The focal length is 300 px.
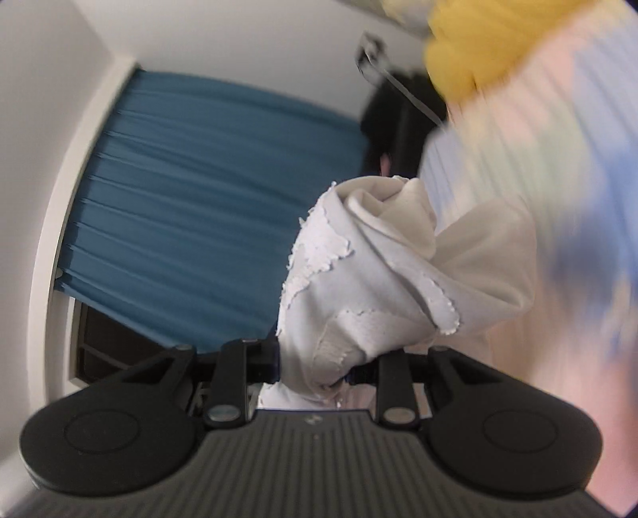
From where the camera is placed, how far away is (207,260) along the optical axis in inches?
65.03

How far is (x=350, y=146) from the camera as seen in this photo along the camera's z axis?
5.803 ft

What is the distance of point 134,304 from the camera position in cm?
157.3

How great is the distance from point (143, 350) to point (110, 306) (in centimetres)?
39.7

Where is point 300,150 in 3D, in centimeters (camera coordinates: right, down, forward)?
(-7.0, -65.2, 171.8)

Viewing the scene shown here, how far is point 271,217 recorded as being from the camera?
1.69m

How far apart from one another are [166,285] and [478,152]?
167.9 centimetres

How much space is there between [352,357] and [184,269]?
1.72 metres

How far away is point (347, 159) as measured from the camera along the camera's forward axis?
5.786 feet

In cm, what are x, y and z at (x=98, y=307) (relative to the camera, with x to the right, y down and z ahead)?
(-135.8, 31.6, 151.9)

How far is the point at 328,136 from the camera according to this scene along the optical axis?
5.725 feet

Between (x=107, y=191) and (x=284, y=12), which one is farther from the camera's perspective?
(x=107, y=191)

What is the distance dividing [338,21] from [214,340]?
1.76 meters

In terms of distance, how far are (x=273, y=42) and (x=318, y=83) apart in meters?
0.37

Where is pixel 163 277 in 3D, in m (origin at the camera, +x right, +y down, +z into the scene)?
(-0.885, 0.119, 1.612)

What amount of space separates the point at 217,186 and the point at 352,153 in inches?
33.33

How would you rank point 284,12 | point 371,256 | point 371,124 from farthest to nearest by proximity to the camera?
point 371,124
point 284,12
point 371,256

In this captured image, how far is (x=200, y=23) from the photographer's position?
3.458 ft

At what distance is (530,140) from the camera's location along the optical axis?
13.05 inches

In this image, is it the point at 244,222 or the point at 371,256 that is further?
the point at 244,222

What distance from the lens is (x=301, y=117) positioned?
171.9 cm

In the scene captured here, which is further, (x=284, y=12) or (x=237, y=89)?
(x=237, y=89)

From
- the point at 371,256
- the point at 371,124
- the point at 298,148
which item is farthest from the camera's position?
the point at 298,148
